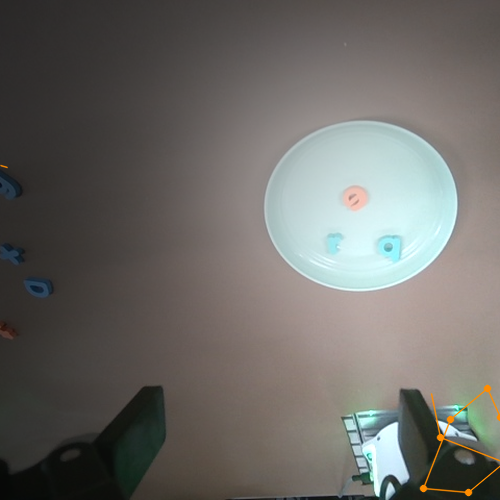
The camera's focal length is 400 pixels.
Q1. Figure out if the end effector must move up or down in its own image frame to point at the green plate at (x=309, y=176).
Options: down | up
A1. up

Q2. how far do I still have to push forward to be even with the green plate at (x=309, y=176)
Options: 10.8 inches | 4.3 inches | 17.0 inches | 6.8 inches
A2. 10.8 inches

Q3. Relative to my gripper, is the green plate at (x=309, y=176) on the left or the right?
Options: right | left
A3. right

